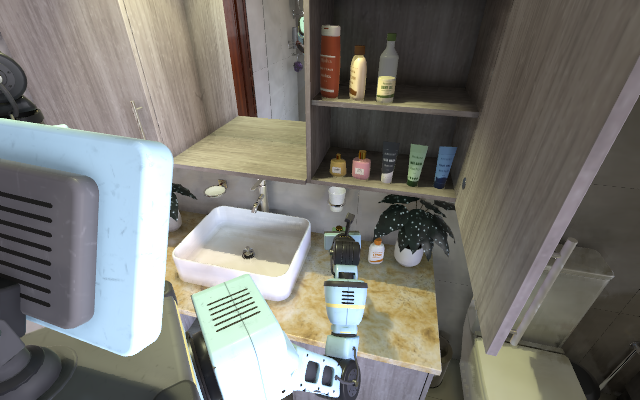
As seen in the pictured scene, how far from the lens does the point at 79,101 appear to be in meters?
1.098

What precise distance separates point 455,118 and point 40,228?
3.813ft

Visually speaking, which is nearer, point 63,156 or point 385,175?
point 63,156

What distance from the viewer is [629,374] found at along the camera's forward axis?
1559 mm

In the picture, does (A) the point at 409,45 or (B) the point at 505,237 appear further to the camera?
(A) the point at 409,45

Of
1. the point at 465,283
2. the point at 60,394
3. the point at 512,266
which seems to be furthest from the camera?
the point at 465,283

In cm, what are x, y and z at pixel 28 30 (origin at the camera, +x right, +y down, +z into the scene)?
(-93.8, -54.6, 99.8)

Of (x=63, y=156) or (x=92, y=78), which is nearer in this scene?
(x=63, y=156)

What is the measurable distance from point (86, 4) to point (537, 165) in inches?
47.82

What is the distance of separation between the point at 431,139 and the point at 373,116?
237mm

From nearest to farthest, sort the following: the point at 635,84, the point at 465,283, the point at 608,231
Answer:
the point at 635,84, the point at 608,231, the point at 465,283

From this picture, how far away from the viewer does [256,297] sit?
1.679ft

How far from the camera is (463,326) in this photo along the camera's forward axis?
1.636 metres

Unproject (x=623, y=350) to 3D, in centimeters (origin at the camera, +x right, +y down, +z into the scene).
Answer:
(145.8, 72.3, 149.0)

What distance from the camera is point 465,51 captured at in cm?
100.5

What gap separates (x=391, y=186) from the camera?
1.018m

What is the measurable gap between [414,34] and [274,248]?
101.7 cm

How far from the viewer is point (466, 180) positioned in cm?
85.0

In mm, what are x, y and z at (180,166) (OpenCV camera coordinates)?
(-515, -124, 1146)

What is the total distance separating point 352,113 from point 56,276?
106.0cm

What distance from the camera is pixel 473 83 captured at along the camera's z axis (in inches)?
37.25

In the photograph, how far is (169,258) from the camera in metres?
1.406

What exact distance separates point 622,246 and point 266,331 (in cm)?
148.8
